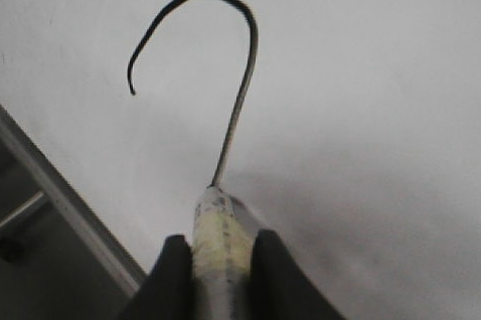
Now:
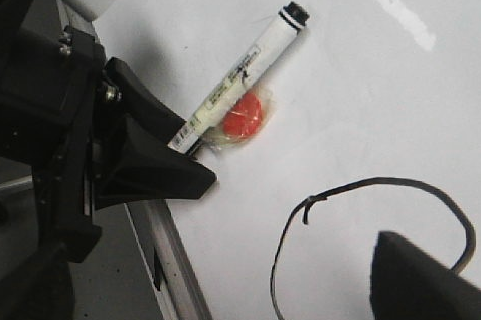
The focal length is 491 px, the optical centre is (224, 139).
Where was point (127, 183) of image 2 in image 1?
moved
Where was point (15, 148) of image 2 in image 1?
moved
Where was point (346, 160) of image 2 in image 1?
[134, 6]
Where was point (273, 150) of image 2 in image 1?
[82, 37]
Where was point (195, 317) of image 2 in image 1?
[95, 239]
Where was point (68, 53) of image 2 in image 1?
moved
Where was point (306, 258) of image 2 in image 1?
[147, 126]
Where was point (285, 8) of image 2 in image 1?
out of view
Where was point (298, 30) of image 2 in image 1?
out of view
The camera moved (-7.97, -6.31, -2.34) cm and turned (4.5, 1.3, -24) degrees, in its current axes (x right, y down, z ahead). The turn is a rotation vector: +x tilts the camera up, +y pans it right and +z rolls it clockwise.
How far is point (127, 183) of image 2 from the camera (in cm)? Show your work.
Same point in image 1: it moved, so can't triangulate
Estimated depth ≈ 25.2 cm
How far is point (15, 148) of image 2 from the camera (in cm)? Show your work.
Same point in image 1: it moved, so can't triangulate
Estimated depth ≈ 23.4 cm
